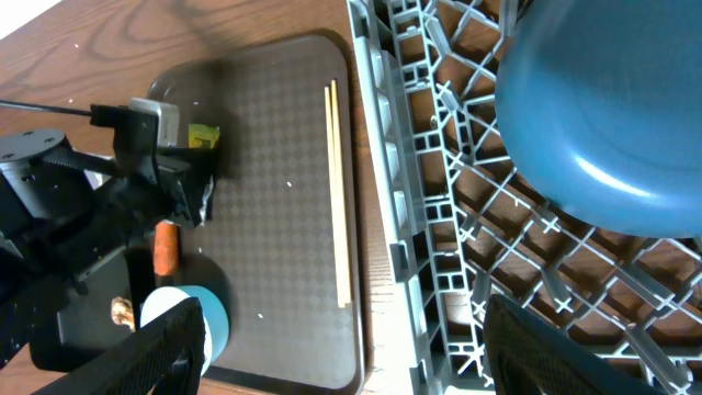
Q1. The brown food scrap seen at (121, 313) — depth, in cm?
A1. 51

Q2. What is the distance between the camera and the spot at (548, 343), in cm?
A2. 7

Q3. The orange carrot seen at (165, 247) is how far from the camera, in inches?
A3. 18

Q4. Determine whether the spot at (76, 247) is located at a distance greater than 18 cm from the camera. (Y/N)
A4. Y

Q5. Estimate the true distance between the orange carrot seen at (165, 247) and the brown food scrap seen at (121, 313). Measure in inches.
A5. 6

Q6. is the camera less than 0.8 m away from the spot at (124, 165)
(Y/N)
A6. Y

